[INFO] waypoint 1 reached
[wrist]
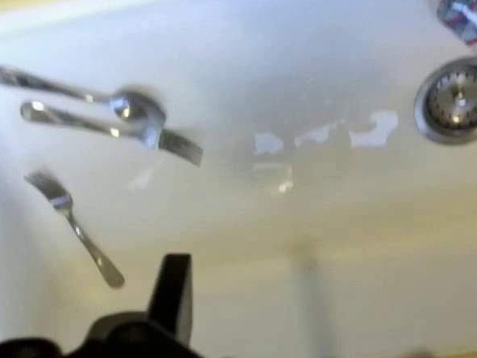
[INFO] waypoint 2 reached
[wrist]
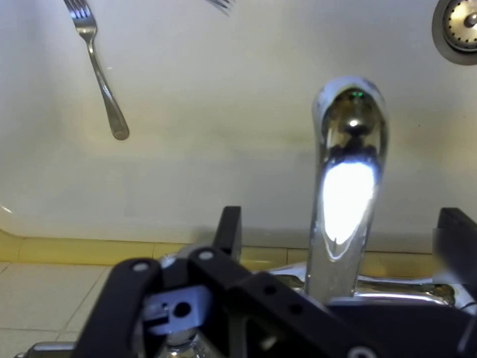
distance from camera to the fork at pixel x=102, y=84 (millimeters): 518
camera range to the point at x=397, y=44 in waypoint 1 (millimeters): 660
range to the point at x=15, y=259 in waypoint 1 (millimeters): 720
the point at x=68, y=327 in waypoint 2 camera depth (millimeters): 341
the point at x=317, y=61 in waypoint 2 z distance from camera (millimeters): 480
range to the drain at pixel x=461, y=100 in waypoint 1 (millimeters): 706
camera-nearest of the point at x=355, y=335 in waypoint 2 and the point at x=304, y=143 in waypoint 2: point at x=355, y=335 in waypoint 2
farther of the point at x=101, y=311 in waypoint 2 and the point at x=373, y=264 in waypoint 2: point at x=373, y=264 in waypoint 2
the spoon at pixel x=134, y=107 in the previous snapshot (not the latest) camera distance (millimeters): 672
